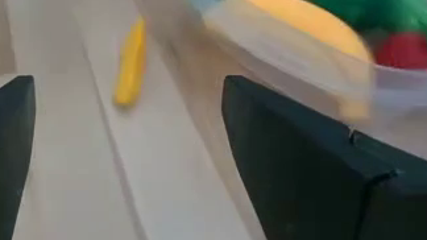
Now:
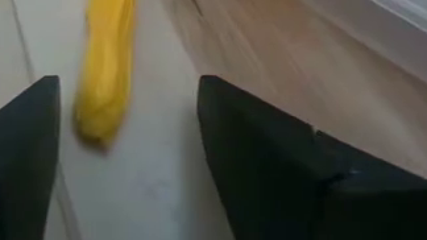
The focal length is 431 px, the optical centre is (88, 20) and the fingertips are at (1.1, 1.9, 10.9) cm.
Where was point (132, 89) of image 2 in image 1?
[142, 90]
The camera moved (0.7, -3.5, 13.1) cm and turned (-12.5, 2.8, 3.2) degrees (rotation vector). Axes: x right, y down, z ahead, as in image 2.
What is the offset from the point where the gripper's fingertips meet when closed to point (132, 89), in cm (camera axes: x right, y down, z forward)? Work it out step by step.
Match in image 1: (142, 90)
Lens distortion: small
Corrected for the turn = (142, 90) rotated by (12.5, -2.8, -3.2) degrees = (121, -7)
Shift in y = -7 - 89 = -96 px
Pixels from centre = -7 - 20 = -27 px
Depth = (focal length * move down - pixels from centre * move ahead) / shift = (431 * (-3.5) - (-27) * 13.1) / (-96) = (-1508.5 - (-353.7)) / (-96) = -1154.8 / (-96) = 12.0 cm
Right of the camera = (x - centre x) * depth / focal length = (132 - 88) * 12.0 / 431 = 1.2 cm
Down from the camera = (y - centre y) * depth / focal length = (89 - 20) * 12.0 / 431 = 1.9 cm
Offset = (right, down, depth) - fingertips = (1.2, 1.9, 12.0) - (1.1, 1.9, 10.9) = (0.1, 0.0, 1.1) cm
If I closed now, would that point be between the fingertips? maybe
